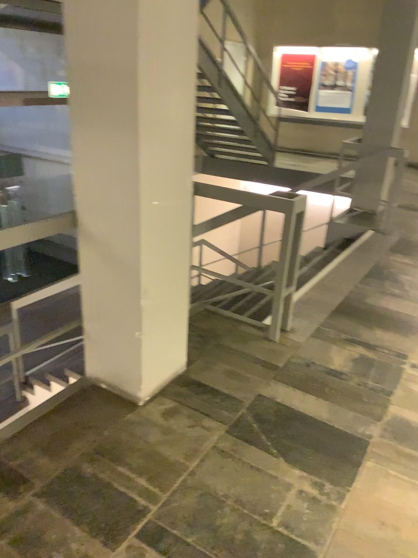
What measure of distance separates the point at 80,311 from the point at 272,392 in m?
1.06

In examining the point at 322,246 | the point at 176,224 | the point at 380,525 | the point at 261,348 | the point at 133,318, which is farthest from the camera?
the point at 322,246

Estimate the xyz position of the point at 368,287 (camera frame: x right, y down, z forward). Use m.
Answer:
(1.28, 0.12, 3.71)

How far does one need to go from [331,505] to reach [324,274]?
240 cm

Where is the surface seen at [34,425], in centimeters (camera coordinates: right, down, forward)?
(-78, 69, 209)

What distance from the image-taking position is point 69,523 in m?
1.65

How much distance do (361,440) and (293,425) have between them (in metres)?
0.31

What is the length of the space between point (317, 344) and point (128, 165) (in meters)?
1.70

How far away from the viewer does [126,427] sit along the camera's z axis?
6.93 ft

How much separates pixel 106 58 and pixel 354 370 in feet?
6.69

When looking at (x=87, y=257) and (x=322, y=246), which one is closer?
(x=87, y=257)

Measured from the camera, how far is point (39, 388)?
4.68 metres

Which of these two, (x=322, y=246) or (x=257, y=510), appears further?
(x=322, y=246)

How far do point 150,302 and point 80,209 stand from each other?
0.54 meters

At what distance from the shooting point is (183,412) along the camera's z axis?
7.32ft

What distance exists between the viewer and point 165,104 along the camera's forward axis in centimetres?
192

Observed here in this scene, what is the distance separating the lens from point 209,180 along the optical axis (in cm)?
275

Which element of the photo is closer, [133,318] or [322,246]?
[133,318]

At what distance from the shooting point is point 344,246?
4719 millimetres

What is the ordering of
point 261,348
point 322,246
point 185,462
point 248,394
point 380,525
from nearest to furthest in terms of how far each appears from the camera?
point 380,525
point 185,462
point 248,394
point 261,348
point 322,246

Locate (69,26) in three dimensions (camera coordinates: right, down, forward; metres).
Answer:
(-0.50, -0.90, 1.68)

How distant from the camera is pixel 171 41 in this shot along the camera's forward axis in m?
1.83

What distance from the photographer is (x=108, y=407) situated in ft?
7.30
